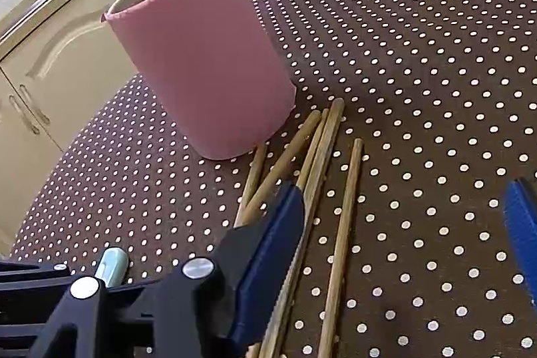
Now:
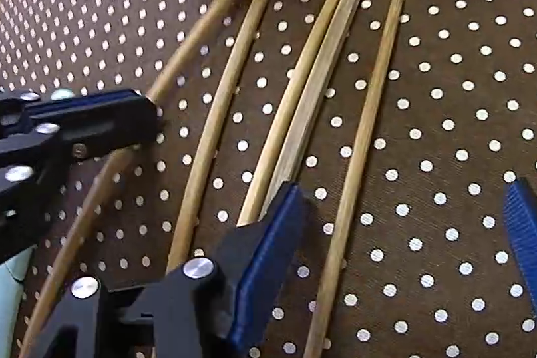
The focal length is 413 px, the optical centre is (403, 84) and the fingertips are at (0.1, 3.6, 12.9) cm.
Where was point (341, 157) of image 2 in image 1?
[328, 264]
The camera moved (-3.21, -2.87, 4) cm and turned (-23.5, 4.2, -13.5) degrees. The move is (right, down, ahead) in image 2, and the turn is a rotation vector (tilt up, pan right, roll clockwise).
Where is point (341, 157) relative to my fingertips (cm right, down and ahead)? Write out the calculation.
Match in image 1: (328, 264)
Lens distortion: too large to triangulate
Depth ~ 13.1 cm
Right of the camera = (x - centre x) * depth / focal length = (341 - 403) * 13.1 / 413 = -2.0 cm
Down from the camera = (y - centre y) * depth / focal length = (157 - 84) * 13.1 / 413 = 2.3 cm
From the fingertips = (right, down, depth) - fingertips = (-2.0, 2.3, 13.1) - (0.1, 3.6, 12.9) = (-2.1, -1.3, 0.2) cm
Between the fingers? maybe
